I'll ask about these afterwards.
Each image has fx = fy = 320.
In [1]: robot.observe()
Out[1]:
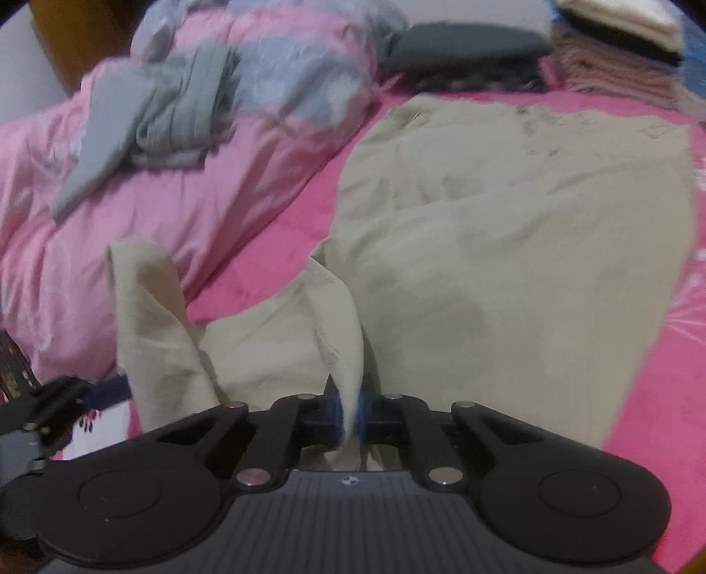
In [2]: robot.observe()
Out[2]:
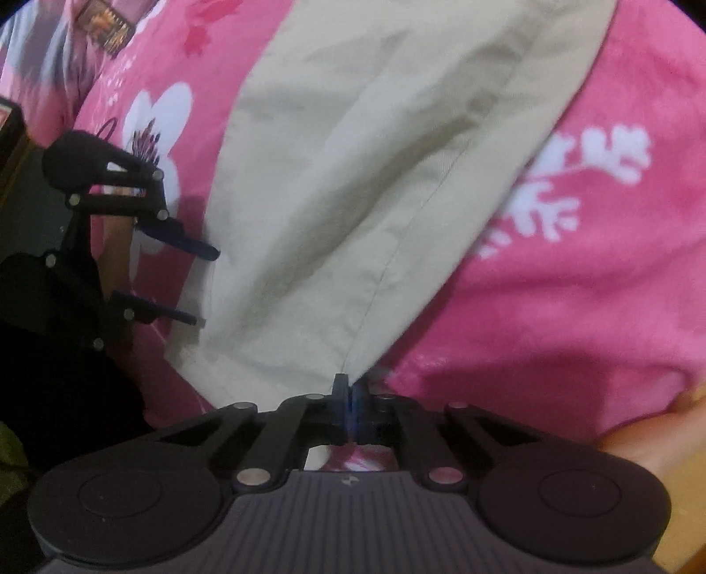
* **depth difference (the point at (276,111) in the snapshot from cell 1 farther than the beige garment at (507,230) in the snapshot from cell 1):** 14.1cm
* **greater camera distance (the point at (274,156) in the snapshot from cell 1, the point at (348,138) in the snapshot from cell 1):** the point at (348,138) in the snapshot from cell 1
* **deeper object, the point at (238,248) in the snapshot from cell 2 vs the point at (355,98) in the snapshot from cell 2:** the point at (238,248) in the snapshot from cell 2
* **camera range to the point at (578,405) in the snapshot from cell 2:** 10.4cm
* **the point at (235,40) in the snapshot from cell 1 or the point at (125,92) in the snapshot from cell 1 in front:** the point at (125,92) in the snapshot from cell 1
